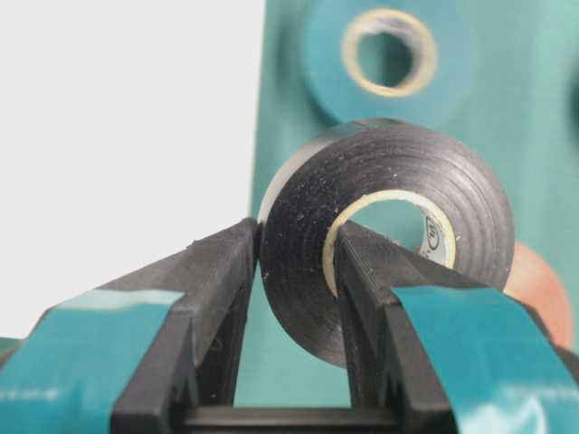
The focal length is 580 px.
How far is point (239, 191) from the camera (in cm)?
25.2
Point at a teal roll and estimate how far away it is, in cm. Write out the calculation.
Position in the image: (431, 27)
Opposite edges: (303, 63), (473, 63)
Span in the image = 473 − 303 = 170 px
Real span ≈ 7.3 cm
Depth = focal length × real span / span in the image = 580 × 7.3 / 170 = 24.9 cm
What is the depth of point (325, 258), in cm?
14.1
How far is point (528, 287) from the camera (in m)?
0.24
